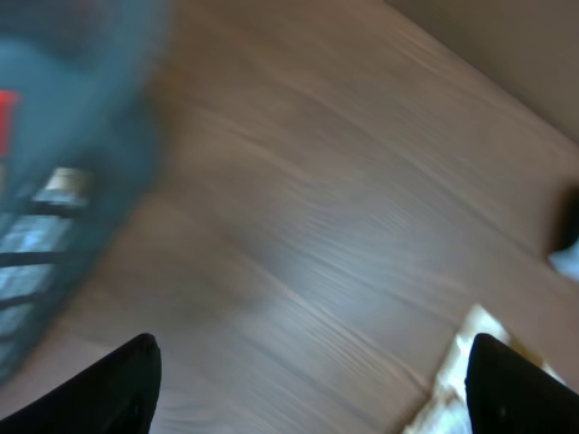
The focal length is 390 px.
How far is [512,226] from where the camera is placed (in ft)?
1.621

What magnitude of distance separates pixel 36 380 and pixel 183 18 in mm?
439

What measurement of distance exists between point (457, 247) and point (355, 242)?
133 mm

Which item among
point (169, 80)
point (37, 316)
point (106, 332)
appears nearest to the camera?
point (37, 316)

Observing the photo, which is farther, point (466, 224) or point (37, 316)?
point (466, 224)

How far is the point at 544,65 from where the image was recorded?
0.457 m

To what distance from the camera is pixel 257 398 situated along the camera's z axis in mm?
439

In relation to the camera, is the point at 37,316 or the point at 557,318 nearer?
the point at 37,316

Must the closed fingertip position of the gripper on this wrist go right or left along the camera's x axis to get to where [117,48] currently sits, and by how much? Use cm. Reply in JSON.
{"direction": "left", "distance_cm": 8.0}

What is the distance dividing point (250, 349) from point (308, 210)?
172mm

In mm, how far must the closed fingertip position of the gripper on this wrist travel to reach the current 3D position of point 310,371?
382

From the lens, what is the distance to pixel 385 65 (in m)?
0.501

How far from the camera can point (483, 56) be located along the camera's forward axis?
1.637ft

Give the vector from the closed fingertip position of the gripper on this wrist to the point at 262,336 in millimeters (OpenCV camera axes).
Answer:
(-34, 102, 352)

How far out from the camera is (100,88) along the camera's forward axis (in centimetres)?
17.7

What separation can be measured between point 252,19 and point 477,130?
322 millimetres

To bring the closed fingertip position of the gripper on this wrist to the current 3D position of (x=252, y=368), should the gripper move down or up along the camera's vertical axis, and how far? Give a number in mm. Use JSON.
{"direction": "down", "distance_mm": 136}

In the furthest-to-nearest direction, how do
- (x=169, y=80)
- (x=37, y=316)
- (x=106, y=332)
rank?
(x=169, y=80), (x=106, y=332), (x=37, y=316)

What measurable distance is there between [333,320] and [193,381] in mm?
170

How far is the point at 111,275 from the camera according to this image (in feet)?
1.441

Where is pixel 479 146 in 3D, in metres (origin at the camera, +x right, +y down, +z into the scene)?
(0.250, -0.093, 0.502)

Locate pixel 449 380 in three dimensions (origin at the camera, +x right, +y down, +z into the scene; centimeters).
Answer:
(19.4, 19.8, 46.2)

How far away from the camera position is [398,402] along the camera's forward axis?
0.453 m

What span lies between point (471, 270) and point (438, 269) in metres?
0.044

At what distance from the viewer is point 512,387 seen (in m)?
0.070

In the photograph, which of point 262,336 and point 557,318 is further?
point 557,318

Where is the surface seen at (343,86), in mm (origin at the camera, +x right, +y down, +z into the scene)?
(68, -165, 492)
